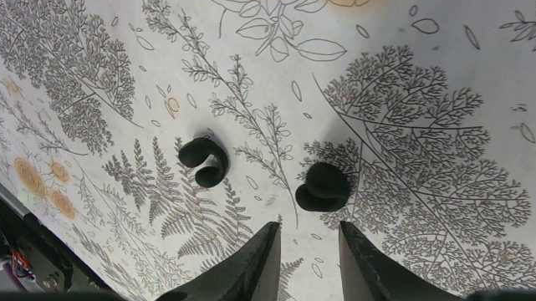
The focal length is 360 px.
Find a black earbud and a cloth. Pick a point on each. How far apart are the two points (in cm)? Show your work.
Black earbud: at (196, 151), depth ~ 18.3 cm
Cloth: at (468, 89), depth ~ 12.2 cm
Offset in the image plane ~ 11.3 cm
Depth offset = 18.3 - 12.2 = 6.1 cm
Distance = sqrt(offset in the image plane**2 + depth offset**2) = sqrt(11.3**2 + 6.1**2) = 12.8 cm
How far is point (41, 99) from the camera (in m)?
0.249
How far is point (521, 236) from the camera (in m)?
0.138
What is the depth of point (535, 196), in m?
0.128
